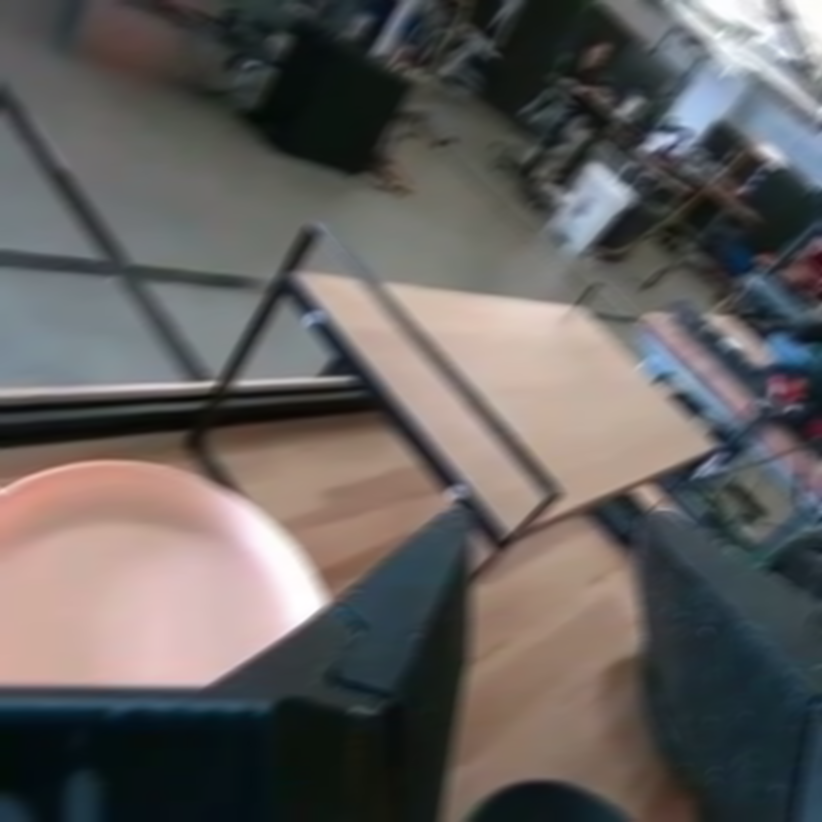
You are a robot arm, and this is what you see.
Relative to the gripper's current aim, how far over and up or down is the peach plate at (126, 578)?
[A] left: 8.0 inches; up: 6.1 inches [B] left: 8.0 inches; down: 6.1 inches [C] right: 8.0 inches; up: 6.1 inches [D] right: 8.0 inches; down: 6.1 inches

[B] left: 8.0 inches; down: 6.1 inches

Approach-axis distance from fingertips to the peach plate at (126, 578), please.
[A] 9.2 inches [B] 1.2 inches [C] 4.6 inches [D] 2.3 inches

[A] 9.2 inches

